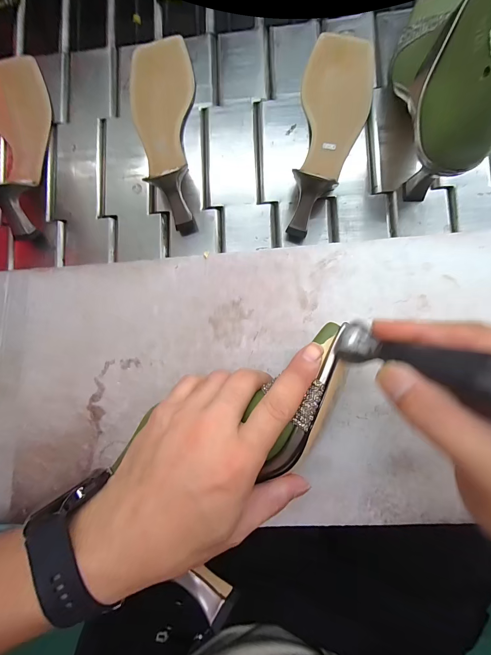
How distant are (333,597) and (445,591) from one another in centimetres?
14.5

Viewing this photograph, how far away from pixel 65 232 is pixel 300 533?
55.2cm

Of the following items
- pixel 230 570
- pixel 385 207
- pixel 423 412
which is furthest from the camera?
pixel 230 570

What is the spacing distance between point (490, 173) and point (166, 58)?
400mm

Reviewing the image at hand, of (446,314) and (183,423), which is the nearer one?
(183,423)

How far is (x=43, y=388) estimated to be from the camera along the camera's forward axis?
27.8cm

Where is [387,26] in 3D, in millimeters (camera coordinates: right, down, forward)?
(166, -352, 338)

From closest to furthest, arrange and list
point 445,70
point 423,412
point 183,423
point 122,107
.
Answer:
point 423,412, point 183,423, point 445,70, point 122,107

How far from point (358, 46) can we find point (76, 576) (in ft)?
1.771

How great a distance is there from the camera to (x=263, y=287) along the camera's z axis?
27.2 cm

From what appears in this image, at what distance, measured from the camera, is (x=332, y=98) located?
33.2 centimetres

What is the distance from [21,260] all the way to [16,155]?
12.7 cm

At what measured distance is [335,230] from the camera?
324mm

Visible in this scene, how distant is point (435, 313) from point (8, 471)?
0.424m

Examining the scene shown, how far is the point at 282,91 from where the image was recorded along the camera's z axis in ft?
1.124

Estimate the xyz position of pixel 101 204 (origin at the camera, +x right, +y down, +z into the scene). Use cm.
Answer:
(-17.5, -15.0, 35.1)

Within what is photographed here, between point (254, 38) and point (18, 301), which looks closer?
point (18, 301)

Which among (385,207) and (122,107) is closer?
(385,207)

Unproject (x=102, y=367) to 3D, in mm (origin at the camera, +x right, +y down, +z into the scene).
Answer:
(-137, 39, 276)

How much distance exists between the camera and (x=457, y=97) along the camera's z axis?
0.219 meters

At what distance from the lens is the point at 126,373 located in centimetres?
27.5

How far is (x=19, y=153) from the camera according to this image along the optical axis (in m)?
0.354

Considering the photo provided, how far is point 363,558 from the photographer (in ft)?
1.386
